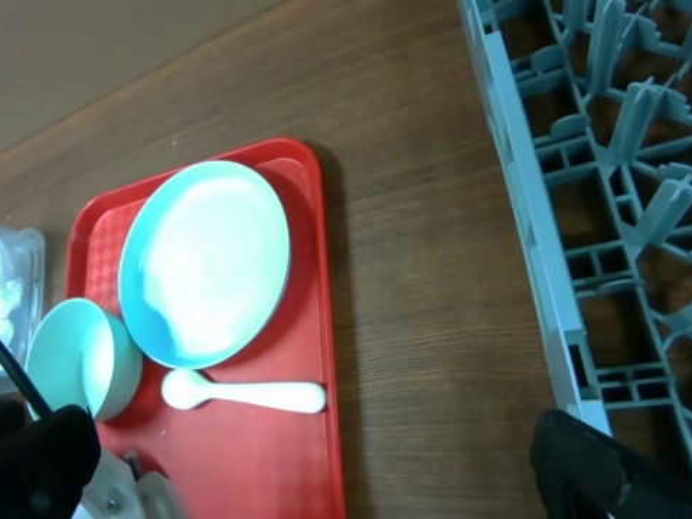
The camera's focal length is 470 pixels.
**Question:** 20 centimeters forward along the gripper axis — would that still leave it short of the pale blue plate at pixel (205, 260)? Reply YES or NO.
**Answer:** YES

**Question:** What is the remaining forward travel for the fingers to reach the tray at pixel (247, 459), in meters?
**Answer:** 0.193

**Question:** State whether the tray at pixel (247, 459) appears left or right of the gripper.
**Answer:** left

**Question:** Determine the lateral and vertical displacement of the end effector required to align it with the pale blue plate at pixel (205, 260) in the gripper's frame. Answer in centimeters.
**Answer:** 9.8 to the left; 10.7 down

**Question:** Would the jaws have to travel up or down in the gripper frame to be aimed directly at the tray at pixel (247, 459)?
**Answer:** down

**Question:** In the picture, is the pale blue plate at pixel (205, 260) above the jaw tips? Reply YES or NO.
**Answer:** YES

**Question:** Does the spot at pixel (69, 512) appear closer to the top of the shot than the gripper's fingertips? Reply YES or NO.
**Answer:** NO

